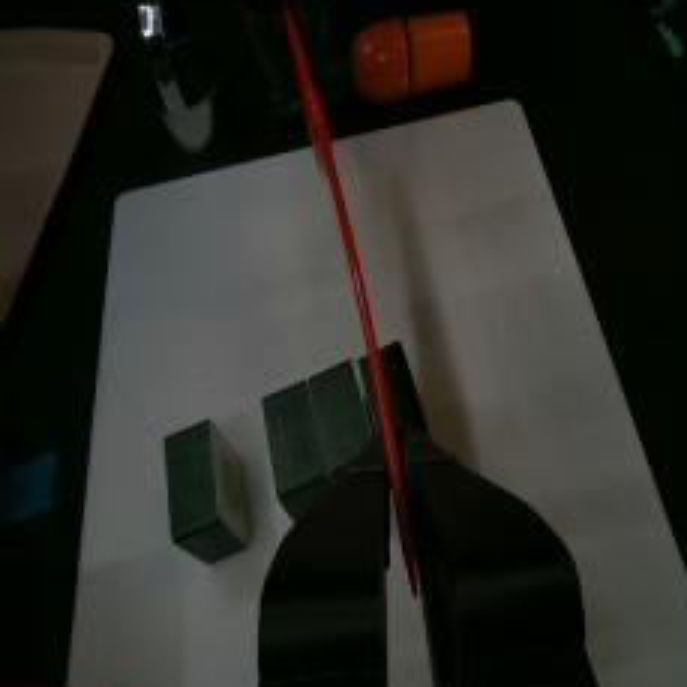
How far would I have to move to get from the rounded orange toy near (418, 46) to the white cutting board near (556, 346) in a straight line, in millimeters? ~139 millimeters
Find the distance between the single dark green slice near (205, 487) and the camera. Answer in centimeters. ~16.7 centimeters
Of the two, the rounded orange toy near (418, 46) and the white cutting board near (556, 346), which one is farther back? The rounded orange toy
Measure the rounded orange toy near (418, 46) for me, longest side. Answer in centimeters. ~6.4 centimeters
